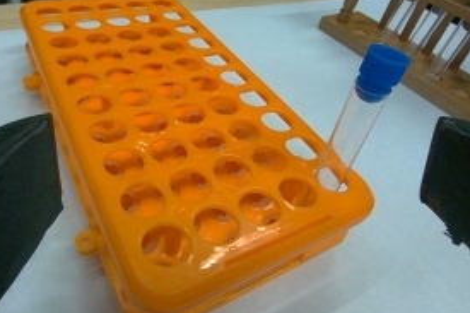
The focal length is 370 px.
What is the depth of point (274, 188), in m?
0.172
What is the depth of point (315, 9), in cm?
48.4
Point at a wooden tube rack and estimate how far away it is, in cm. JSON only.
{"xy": [462, 93], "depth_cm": 34.5}
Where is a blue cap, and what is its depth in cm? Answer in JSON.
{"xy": [385, 65], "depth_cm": 13.8}
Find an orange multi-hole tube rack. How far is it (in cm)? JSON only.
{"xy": [190, 151], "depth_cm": 18.2}
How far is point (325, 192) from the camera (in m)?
0.175
